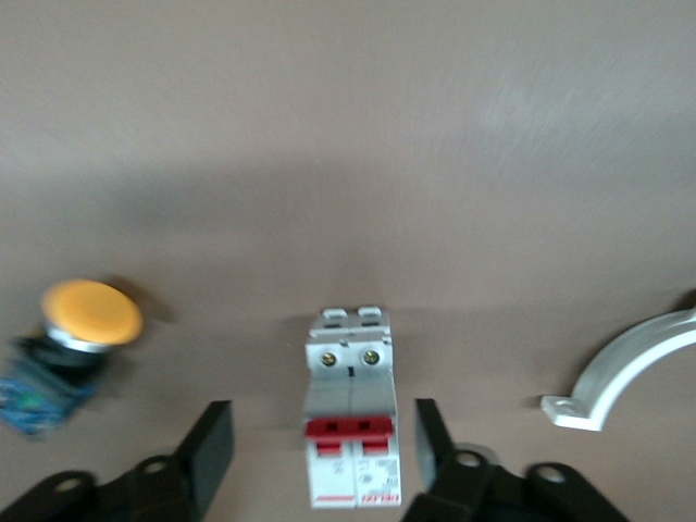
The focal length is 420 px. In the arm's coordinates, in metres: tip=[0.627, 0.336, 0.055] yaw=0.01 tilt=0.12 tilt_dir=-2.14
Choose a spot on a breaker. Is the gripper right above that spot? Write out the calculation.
Breaker: pixel (351, 435)
Going straight down, the gripper lands at: (322, 415)
Gap right in the picture ≈ 0.012 m
Gap up in the picture ≈ -0.003 m
Picture right, in the arm's axes = (cos(yaw), sin(yaw)) = (cos(0.01), sin(0.01)) = (1.000, 0.010)
Picture up, in the arm's axes = (-sin(yaw), cos(yaw)) = (-0.010, 1.000)
Move = gap right × picture right + gap up × picture up = 0.012 × (1.000, 0.010) + (-0.003) × (-0.010, 1.000) = (0.012, -0.003) m
Target = tip + move = (0.627, 0.336) + (0.012, -0.003) = (0.639, 0.333) m
Length of the move = √(0.012² + (-0.003)²) = 0.012 m
Lined up (within 0.02 m)? 0.012 < 0.02, so yes
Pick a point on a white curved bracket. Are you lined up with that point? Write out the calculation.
White curved bracket: pixel (660, 336)
Going straight down, the gripper lands at: (322, 415)
Gap right in the picture ≈ 0.159 m
Gap up in the picture ≈ 0.013 m
Picture right, in the arm's axes = (cos(yaw), sin(yaw)) = (cos(0.01), sin(0.01)) = (1.000, 0.010)
Picture up, in the arm's axes = (-sin(yaw), cos(yaw)) = (-0.010, 1.000)
Move = gap right × picture right + gap up × picture up = 0.159 × (1.000, 0.010) + 0.013 × (-0.010, 1.000) = (0.159, 0.015) m
Target = tip + move = (0.627, 0.336) + (0.159, 0.015) = (0.786, 0.351) m
Length of the move = √(0.159² + 0.015²) = 0.160 m
Lined up (within 0.02 m)? 0.160 ≥ 0.02, so no
